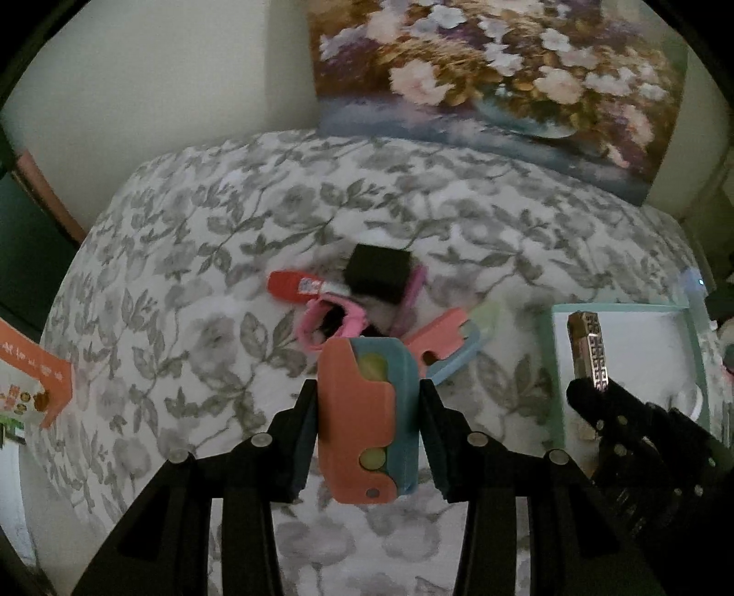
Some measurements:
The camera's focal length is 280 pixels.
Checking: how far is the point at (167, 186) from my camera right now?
About 0.371 m.
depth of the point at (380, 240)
The camera is 0.275 m from the point at (380, 240).
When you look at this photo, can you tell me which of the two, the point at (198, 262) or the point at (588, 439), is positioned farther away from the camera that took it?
The point at (198, 262) is the farther one.
